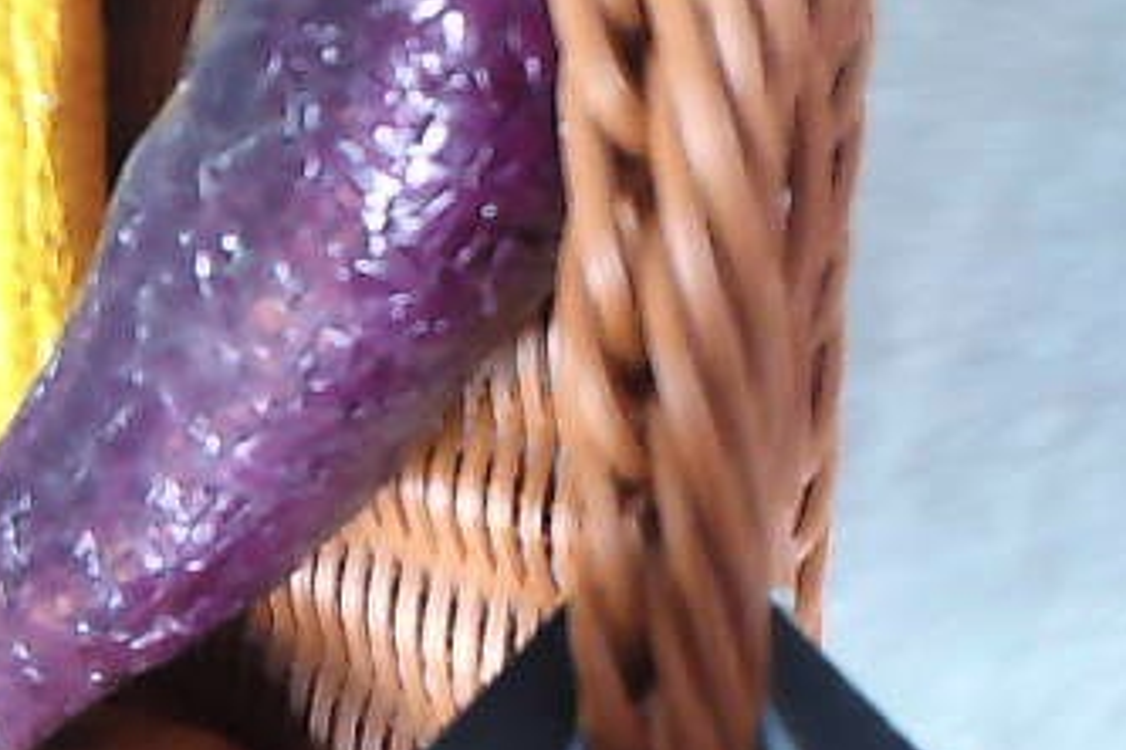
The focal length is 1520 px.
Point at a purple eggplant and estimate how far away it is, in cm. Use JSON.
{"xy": [333, 228], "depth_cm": 13.6}
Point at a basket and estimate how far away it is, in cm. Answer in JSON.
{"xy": [634, 471], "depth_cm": 10.4}
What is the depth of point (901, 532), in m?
0.297
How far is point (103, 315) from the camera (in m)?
0.158
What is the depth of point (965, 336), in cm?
28.8
